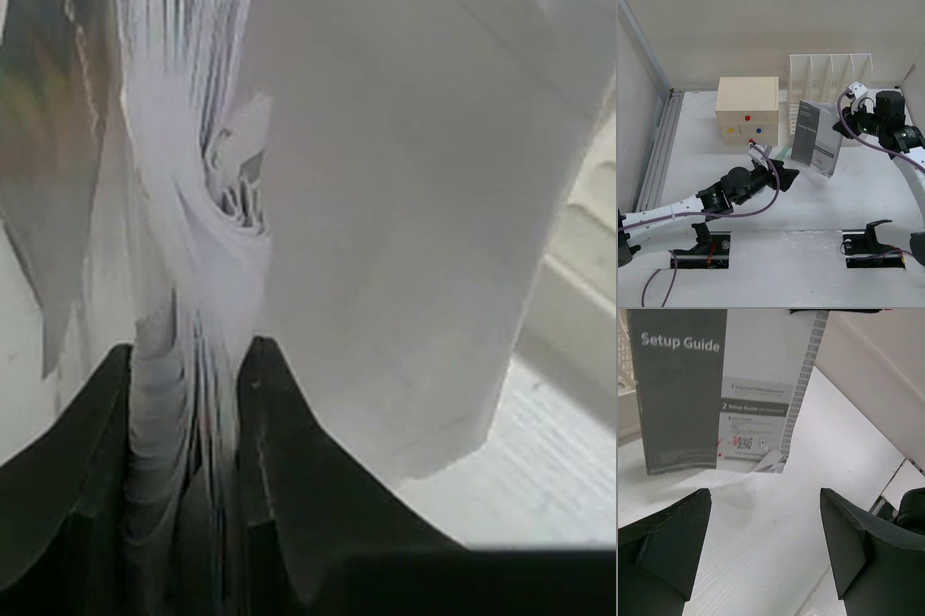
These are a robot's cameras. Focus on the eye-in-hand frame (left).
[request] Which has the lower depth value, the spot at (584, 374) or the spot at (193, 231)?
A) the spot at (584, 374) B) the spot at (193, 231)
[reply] B
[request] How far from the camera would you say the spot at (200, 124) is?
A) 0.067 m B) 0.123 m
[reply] B
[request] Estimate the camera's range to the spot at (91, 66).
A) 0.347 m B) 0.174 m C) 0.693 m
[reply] B
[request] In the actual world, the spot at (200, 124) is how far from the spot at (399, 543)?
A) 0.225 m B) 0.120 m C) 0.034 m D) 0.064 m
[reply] D
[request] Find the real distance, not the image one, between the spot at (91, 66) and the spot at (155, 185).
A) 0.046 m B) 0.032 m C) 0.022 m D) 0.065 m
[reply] D
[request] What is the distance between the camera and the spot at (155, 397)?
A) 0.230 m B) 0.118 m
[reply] B
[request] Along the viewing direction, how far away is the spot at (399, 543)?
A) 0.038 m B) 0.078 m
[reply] B
